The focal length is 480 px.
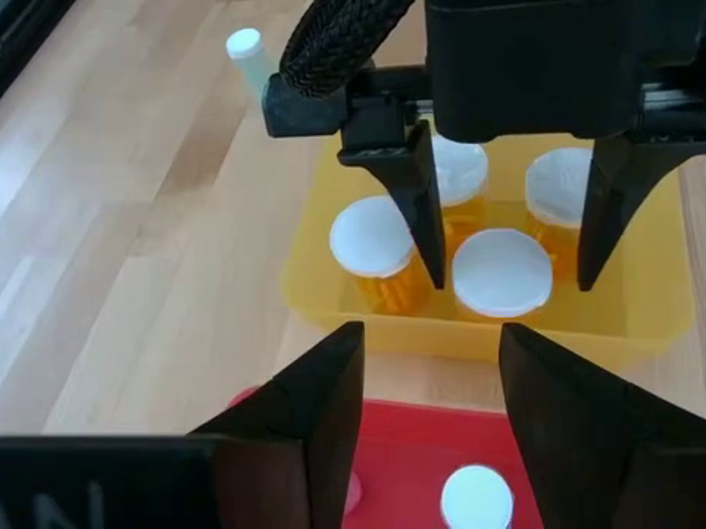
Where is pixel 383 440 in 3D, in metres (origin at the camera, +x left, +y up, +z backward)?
(-0.016, -0.094, -0.253)

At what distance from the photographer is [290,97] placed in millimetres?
169

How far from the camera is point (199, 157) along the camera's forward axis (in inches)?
15.91

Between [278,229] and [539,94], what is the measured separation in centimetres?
26.0

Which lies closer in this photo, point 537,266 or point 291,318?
point 537,266

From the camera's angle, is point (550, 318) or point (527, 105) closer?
point (527, 105)

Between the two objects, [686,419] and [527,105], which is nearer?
[686,419]

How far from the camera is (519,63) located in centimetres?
10.1

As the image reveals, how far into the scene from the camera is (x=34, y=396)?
12.77 inches

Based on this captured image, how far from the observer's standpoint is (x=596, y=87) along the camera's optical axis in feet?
0.33

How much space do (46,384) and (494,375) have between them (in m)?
0.29

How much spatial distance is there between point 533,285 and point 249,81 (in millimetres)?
300

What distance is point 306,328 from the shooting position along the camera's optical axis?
30.2 cm

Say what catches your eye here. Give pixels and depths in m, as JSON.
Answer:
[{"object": "white-capped orange bottle", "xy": [503, 275], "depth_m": 0.210}, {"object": "red bin", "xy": [400, 441], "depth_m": 0.249}, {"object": "yellow bin", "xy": [489, 316], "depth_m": 0.209}, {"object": "lone bottle", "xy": [246, 53], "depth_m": 0.363}]

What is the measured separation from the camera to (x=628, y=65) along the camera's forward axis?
0.10 m

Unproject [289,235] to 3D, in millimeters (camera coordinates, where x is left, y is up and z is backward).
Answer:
(44, 20, -342)

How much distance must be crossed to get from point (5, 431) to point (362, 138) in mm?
305

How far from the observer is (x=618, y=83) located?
100 mm
